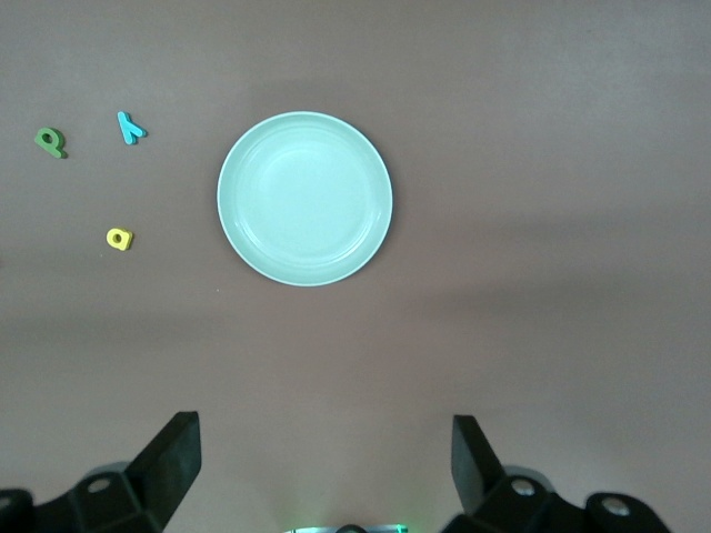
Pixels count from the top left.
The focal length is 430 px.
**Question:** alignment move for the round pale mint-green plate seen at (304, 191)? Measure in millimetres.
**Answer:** left by 49 mm, up by 109 mm

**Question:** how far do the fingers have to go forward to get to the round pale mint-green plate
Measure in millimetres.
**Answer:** 358 mm

